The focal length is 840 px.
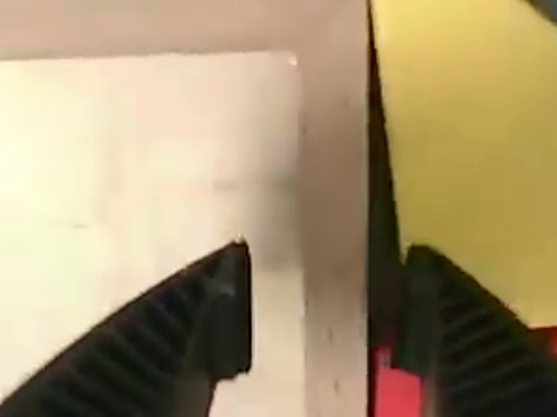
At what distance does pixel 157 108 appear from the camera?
0.126 meters

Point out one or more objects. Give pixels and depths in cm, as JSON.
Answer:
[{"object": "tray", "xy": [336, 64], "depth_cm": 11.9}]

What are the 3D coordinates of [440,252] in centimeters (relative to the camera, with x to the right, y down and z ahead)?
(2.5, 0.7, 13.0)

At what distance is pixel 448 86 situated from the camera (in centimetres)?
12.1

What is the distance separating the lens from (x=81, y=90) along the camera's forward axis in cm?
12.6

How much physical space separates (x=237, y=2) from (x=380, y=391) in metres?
0.067

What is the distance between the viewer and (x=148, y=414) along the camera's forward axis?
96mm

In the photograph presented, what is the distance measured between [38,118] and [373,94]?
51mm

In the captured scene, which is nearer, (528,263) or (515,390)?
(515,390)

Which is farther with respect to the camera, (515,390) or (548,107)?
(548,107)

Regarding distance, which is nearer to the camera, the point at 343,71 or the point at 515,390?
the point at 515,390

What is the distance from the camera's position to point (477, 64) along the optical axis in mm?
120

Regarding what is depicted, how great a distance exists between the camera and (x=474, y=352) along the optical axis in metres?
0.105

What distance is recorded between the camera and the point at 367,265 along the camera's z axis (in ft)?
0.452

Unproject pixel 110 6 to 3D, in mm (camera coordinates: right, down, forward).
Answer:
(-23, -28, 117)

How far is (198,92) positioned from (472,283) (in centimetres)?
4.8

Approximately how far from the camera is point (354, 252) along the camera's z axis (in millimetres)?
130

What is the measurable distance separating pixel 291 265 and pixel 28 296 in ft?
0.140
